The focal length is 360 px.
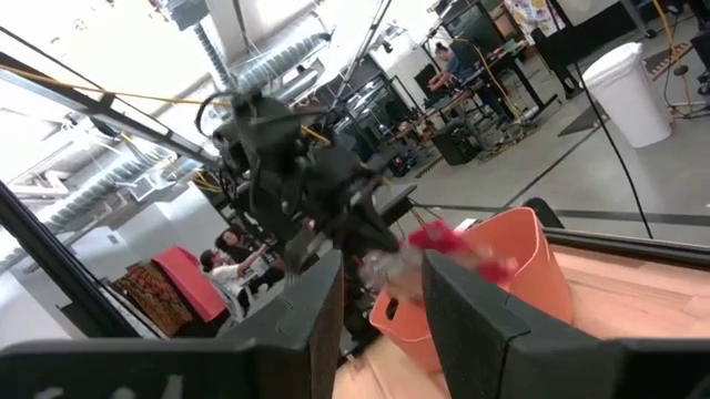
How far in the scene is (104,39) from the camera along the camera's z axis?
282.9cm

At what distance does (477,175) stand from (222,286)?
296.8 cm

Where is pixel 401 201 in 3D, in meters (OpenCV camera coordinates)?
(0.150, 0.000, 1.102)

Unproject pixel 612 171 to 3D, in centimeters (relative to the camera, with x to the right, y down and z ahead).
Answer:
(172.4, -19.8, 234.8)

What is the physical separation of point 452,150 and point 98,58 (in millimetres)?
3903

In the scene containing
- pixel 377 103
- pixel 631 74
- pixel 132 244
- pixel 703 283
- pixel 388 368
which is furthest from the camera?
pixel 377 103

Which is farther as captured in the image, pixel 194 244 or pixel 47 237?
pixel 194 244

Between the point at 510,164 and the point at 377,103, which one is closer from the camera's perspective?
the point at 510,164

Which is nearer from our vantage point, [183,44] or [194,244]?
[183,44]

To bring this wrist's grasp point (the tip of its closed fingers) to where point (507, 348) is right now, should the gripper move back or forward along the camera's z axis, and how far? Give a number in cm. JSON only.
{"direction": "back", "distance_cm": 5.1}

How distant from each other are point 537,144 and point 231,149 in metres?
3.828

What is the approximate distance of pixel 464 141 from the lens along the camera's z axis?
466.3 centimetres

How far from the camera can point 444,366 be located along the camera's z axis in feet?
0.291

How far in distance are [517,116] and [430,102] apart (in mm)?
1197

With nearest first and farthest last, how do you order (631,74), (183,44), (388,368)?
(388,368) → (631,74) → (183,44)

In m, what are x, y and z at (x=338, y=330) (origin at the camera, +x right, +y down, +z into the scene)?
(-0.003, 0.033, 0.092)

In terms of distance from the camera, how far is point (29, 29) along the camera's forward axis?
2.404 m

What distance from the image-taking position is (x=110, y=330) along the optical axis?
2.145ft

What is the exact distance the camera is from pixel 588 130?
3.152m

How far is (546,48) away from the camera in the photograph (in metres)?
4.100

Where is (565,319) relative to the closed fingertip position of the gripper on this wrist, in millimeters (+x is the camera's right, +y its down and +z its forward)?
(262, 133, 345)

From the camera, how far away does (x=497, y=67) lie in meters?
4.361

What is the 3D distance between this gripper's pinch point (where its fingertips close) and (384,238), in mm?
316

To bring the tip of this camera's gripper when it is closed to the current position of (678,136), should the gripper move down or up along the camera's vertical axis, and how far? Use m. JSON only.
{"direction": "up", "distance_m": 0.415}

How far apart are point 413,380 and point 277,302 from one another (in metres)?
0.563

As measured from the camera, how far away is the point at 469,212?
3.293 meters

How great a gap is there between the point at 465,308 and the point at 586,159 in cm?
322.3
